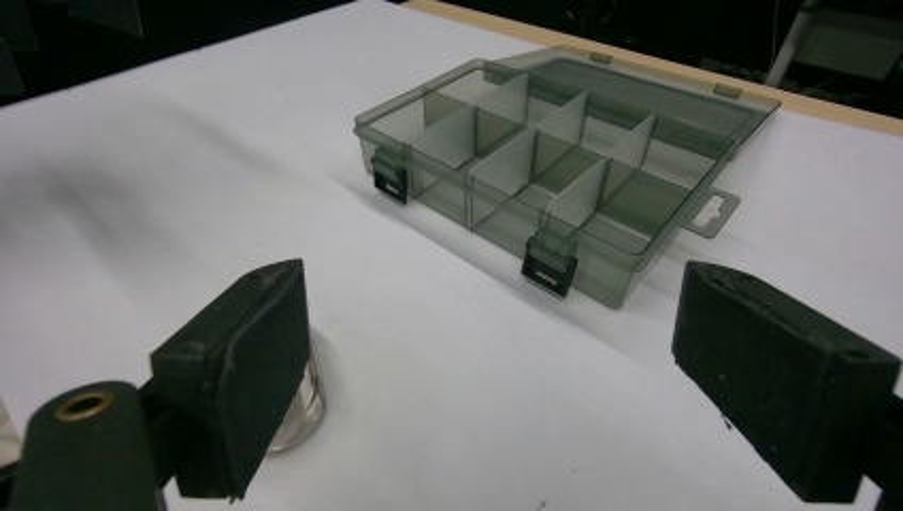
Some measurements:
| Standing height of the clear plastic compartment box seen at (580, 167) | 4.3 centimeters |
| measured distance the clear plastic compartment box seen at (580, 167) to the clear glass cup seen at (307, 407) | 20.0 centimeters |
